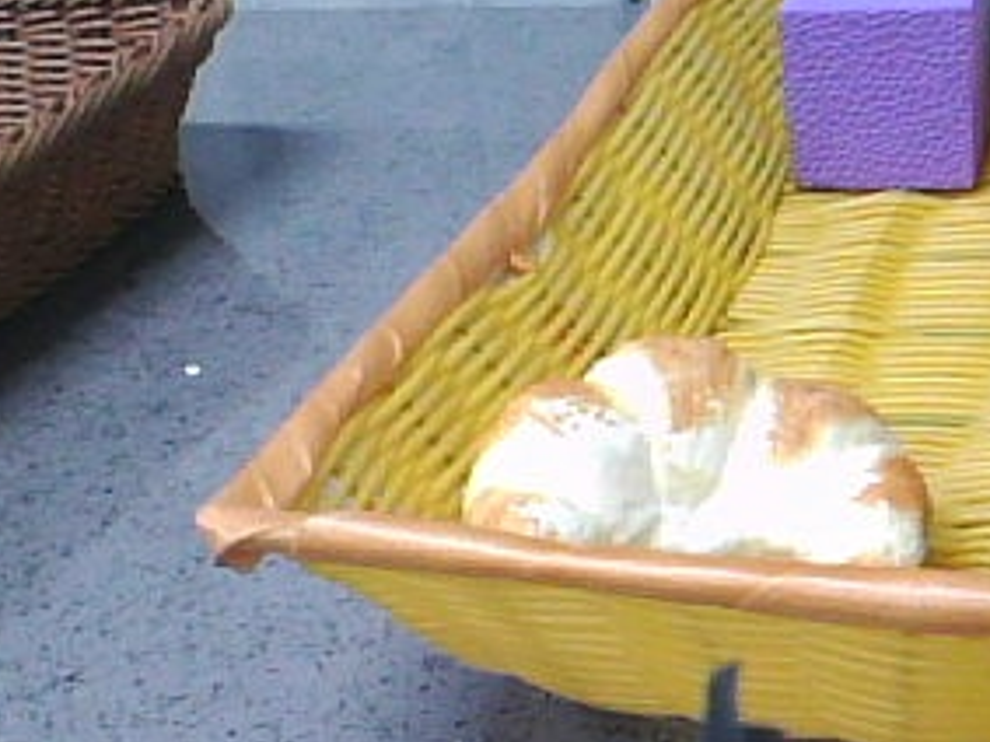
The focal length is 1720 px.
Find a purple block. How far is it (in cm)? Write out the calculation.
Pixel: (886, 22)
Opposite edges: (785, 66), (988, 66)
Size in the image = 988 - 785 = 203 px
Actual size ~ 6.2 cm
Distance = focal length * actual size / size in the image = 1720 * 6.2 / 203 = 52.5 cm
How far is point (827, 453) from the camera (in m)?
0.36
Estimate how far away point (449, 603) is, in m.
0.33
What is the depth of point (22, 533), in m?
0.46
